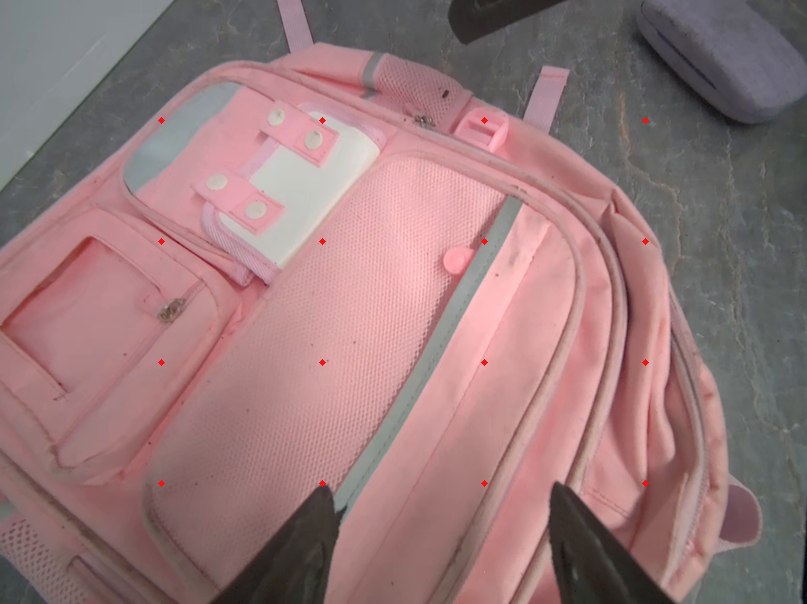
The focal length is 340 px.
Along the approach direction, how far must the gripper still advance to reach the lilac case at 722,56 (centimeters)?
26.2
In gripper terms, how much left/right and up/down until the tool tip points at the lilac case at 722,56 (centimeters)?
right: 22.7, then up: 13.5
